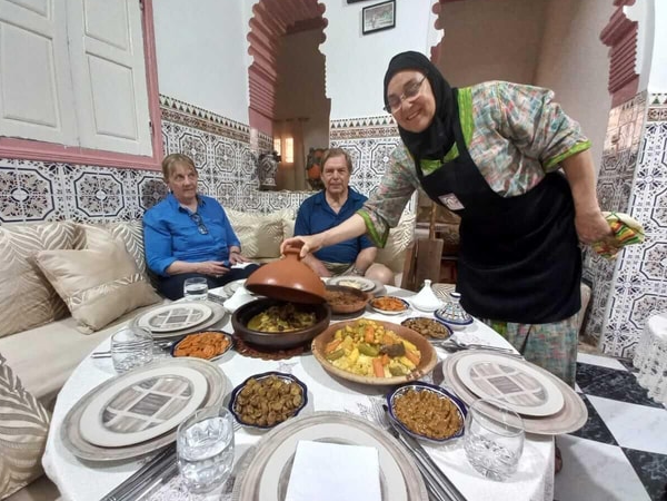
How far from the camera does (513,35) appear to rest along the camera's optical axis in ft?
15.1

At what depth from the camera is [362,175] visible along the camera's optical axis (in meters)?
2.88

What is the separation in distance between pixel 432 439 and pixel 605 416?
1.77 metres

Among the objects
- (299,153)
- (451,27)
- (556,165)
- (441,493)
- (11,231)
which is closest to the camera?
(441,493)

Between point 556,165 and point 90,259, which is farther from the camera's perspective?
point 90,259

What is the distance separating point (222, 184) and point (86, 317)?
1.76 m

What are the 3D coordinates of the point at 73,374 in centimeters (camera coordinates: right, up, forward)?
(-67, -32, 76)

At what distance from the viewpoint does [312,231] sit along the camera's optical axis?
216 centimetres

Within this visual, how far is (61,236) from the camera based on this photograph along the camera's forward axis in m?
1.60

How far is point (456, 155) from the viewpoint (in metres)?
1.02

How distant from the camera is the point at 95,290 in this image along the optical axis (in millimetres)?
1490

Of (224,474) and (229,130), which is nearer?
(224,474)

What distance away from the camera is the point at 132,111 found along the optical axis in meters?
2.07

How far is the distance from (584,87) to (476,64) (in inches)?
91.8

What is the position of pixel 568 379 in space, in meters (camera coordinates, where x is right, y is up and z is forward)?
(0.92, -0.50, 1.17)

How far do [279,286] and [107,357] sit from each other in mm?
527

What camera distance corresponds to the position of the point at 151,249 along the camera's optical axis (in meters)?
1.92

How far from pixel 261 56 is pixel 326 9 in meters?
0.85

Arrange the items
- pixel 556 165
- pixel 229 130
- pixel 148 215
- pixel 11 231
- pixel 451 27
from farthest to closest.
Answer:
pixel 451 27, pixel 229 130, pixel 148 215, pixel 11 231, pixel 556 165

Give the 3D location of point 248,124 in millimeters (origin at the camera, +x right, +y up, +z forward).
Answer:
(-919, 1361, 3197)

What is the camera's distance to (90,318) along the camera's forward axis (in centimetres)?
144

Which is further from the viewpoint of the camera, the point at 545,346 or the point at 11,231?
the point at 11,231

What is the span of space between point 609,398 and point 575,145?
1.72 meters
